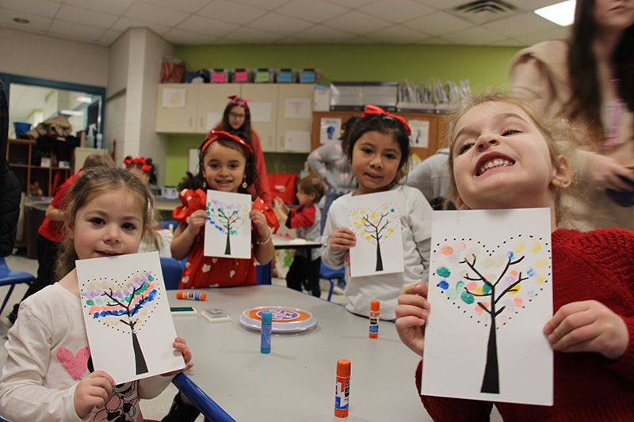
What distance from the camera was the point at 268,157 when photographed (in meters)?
6.55

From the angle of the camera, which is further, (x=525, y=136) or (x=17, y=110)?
(x=17, y=110)

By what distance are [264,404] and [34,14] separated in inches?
262

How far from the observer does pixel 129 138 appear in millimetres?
6141

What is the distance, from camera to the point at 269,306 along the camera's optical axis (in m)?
1.39

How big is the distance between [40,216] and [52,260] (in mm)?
3380

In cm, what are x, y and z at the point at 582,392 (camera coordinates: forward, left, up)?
(58, -34, -24)

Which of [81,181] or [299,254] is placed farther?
[299,254]

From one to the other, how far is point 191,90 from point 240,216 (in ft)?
16.8

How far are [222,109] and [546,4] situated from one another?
407 centimetres

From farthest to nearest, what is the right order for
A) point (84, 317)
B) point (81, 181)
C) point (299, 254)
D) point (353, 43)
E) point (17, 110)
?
1. point (17, 110)
2. point (353, 43)
3. point (299, 254)
4. point (81, 181)
5. point (84, 317)

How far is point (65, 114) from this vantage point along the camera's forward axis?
30.6 feet

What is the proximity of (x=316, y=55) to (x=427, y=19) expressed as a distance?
69.2 inches

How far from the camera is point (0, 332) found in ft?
9.54

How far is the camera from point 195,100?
6.28m

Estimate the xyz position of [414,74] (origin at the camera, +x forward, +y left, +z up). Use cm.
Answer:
(607, -132, 185)

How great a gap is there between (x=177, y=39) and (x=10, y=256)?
3652 millimetres

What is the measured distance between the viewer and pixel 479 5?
183 inches

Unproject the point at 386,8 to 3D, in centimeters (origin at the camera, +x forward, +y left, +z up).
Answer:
(491, -76, 222)

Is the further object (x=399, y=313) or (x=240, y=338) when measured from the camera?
(x=240, y=338)

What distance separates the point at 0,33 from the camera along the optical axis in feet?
9.45

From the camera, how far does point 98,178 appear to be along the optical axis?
99cm

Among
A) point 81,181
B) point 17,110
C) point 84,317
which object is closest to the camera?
point 84,317
